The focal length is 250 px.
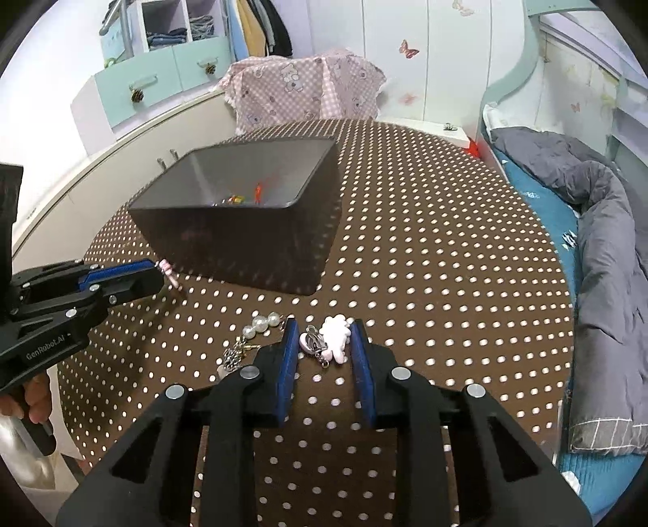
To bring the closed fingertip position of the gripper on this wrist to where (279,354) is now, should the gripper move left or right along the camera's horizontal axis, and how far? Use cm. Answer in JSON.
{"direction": "left", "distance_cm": 1.8}

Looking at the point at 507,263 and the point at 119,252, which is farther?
the point at 119,252

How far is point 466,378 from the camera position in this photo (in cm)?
10.9

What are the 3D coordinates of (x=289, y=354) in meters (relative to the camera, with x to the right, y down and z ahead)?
(-0.013, 0.035, 0.093)

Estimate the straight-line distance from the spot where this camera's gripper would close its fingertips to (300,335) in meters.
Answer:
0.02

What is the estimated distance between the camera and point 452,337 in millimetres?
127

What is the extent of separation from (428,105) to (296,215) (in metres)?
1.65

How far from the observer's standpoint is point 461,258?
165mm

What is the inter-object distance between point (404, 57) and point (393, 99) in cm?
31.2

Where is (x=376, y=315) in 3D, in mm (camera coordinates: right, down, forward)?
(32, 30, 143)

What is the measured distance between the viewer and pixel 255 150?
0.19 metres

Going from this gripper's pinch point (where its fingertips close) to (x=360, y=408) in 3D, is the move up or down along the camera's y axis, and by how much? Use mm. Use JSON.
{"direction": "down", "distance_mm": 35}

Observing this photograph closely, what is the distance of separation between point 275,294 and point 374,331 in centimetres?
6.8

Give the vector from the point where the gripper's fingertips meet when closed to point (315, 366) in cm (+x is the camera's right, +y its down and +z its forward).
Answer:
(-0.5, 1.8, -0.3)

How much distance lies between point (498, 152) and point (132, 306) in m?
1.43

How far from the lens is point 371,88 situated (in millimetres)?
1108

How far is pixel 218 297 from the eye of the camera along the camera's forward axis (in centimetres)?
16.3

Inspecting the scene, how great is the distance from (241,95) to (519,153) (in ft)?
4.27

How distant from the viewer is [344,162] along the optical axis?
0.28 meters

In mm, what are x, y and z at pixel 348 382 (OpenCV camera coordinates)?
(13, 61, 119)

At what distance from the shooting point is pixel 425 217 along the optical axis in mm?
198

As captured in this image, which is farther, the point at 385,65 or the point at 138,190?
the point at 385,65

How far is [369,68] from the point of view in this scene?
3.362 feet

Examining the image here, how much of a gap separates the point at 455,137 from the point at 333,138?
53.15 inches

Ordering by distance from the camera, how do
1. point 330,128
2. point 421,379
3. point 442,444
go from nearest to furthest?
point 442,444
point 421,379
point 330,128

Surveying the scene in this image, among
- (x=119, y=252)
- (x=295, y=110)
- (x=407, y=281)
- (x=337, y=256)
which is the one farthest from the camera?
(x=295, y=110)

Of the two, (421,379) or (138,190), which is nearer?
(421,379)
